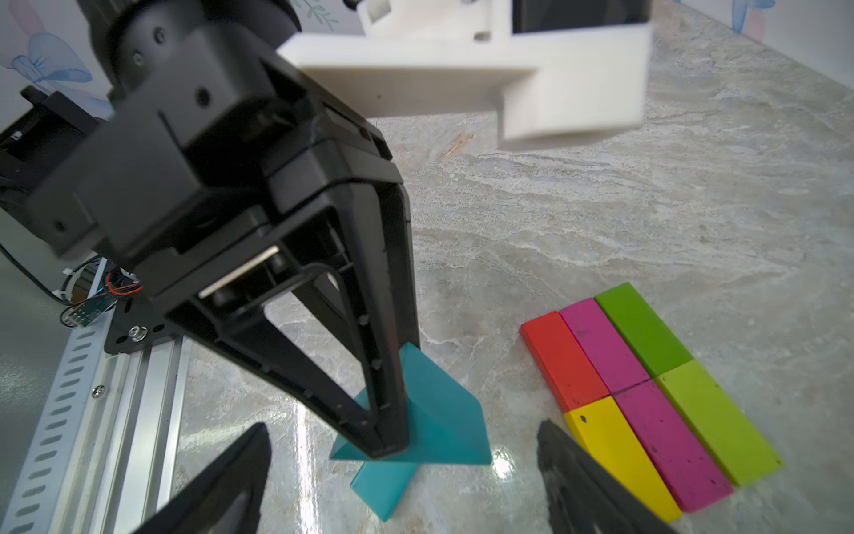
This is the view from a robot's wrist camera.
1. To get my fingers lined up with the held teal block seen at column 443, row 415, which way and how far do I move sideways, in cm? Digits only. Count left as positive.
-1.1
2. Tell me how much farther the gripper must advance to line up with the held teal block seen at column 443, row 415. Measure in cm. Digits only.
0.9
